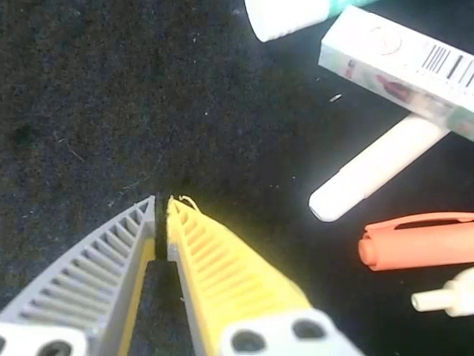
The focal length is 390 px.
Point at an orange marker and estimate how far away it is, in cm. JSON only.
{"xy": [387, 248], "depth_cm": 13.3}
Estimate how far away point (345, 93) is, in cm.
14.6
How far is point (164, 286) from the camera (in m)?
0.146
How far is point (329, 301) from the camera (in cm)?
14.2
